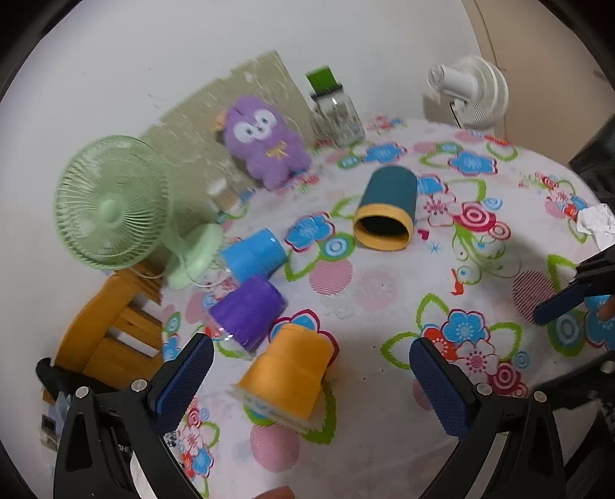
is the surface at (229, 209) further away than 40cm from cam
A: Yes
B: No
A
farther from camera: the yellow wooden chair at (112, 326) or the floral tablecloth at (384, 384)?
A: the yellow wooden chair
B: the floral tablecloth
A
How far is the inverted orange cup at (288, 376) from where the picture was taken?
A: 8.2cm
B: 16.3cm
B
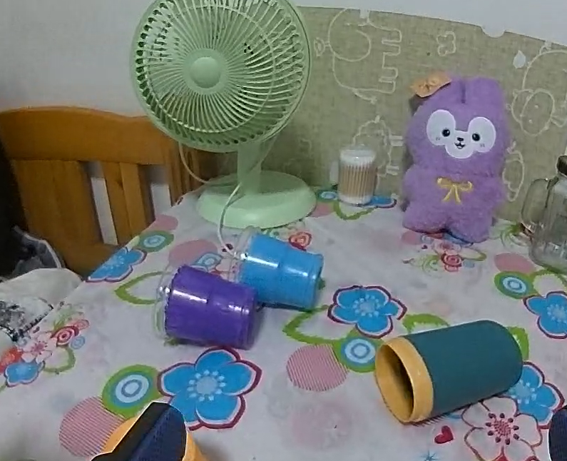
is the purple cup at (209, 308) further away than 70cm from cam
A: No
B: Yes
A
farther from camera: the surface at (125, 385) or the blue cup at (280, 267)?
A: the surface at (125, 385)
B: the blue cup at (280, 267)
B
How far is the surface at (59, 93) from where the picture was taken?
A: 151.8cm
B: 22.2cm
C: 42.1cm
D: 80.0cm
D
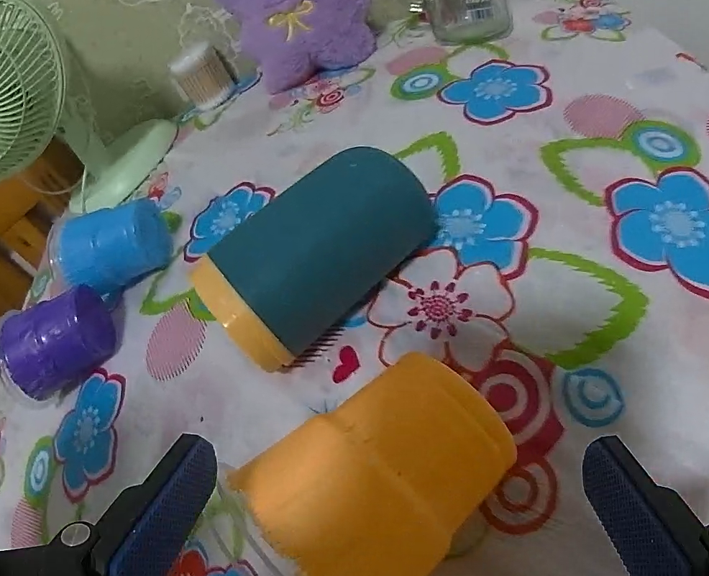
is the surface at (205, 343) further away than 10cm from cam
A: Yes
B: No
A
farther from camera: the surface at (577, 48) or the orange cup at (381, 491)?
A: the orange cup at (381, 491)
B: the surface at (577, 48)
B
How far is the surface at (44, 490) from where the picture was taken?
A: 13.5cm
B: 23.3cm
B
